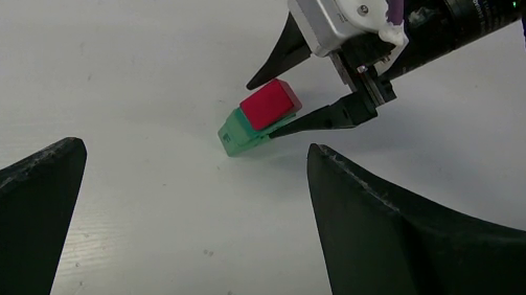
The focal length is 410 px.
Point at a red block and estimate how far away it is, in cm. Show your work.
Position in the image: (276, 100)
Edge pixels: (247, 118), (291, 91)
Size in pixels = √((291 − 247)² + (118 − 91)²) = 52 px
True size ≈ 4.6 cm
Depth = focal length × true size ÷ size in pixels = 410 × 4.6 ÷ 52 = 36.3 cm
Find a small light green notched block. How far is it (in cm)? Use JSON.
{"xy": [238, 137], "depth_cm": 39.8}
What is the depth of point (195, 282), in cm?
37.2
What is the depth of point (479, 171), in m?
0.52
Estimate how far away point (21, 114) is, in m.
0.39
